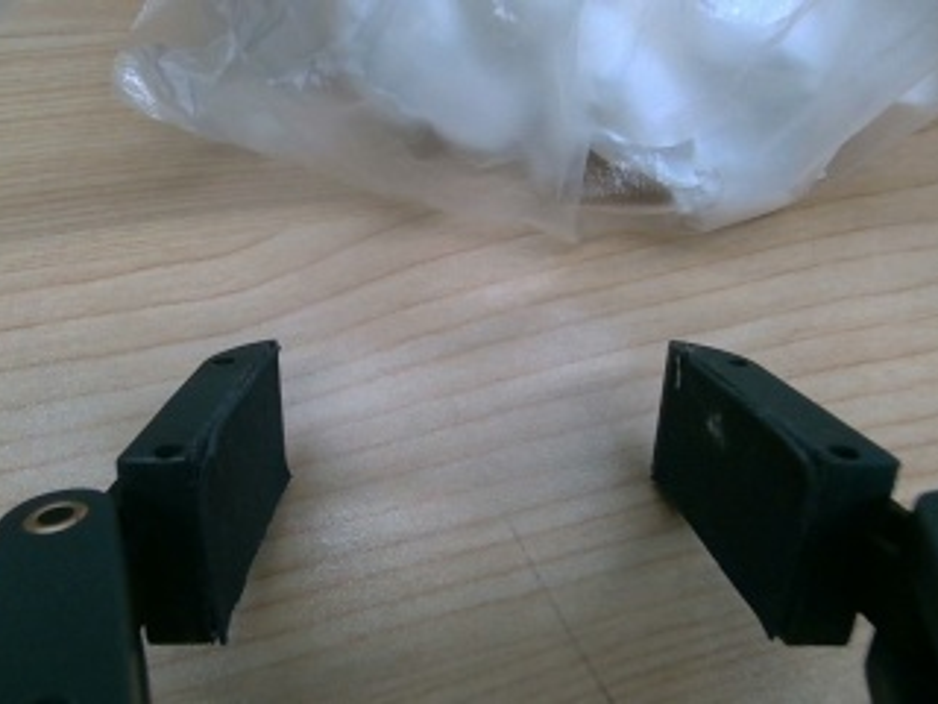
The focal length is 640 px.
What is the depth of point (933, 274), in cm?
12.8
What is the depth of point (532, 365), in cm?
11.8
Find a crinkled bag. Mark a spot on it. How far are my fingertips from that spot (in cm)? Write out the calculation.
Where the fingertips would meet: at (462, 394), depth ≈ 11.4 cm
Crinkled bag: at (573, 115), depth ≈ 10.9 cm
Ahead = object depth − fingertip depth = 10.9 − 11.4 = -0.5 cm
Right of the fingertips ≈ 1.9 cm
Down from the fingertips ≈ -4.8 cm
Total distance = √(ahead² + right² + down²) = √((-0.5)² + 1.9² + (-4.8)²) = 5.2 cm
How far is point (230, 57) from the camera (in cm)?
12.0
